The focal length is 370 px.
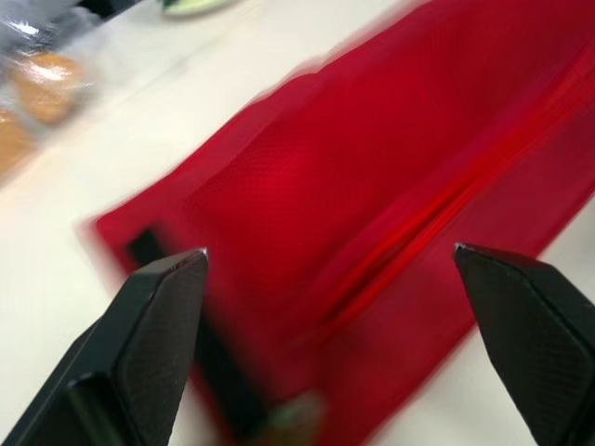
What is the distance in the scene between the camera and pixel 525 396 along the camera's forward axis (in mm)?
72

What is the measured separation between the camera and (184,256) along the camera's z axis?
0.288 feet

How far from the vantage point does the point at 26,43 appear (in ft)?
1.301

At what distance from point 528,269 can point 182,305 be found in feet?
0.240

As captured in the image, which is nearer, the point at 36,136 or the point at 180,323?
the point at 180,323

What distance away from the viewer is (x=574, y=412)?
60 mm

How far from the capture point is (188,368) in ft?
0.279

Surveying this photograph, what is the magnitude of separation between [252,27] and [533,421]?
43.5cm

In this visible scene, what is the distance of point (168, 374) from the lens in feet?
0.235

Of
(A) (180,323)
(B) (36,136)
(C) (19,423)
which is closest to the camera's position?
(C) (19,423)

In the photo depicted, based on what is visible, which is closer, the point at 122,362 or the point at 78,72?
the point at 122,362

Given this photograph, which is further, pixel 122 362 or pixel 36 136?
pixel 36 136

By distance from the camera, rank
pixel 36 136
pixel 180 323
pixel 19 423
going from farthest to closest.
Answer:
pixel 36 136
pixel 180 323
pixel 19 423

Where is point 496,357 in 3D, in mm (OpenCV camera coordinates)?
(45, 31, 83)

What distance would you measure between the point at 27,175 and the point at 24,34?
0.178 metres

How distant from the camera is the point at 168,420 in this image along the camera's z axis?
0.233 feet

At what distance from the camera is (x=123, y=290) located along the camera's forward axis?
0.229ft

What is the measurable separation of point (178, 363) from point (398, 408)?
73 millimetres

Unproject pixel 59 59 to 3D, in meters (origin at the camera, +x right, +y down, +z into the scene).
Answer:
(-0.251, -0.172, 0.381)

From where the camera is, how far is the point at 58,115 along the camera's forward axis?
381 millimetres

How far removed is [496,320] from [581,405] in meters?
0.025

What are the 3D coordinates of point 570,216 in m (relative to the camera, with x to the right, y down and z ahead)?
(0.115, -0.003, 0.153)

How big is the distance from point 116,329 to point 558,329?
74 millimetres
